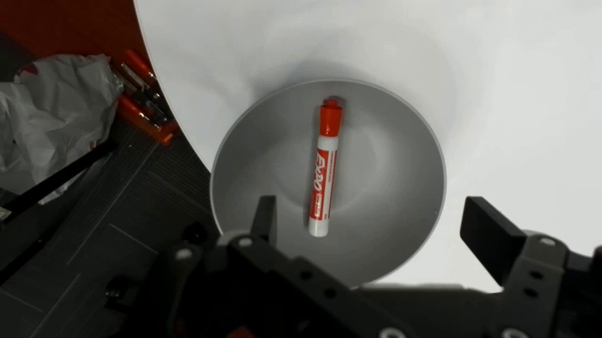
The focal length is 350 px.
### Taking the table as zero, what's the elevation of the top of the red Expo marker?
3.0 centimeters.

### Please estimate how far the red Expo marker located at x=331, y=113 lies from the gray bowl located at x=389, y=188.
8.7 centimeters.

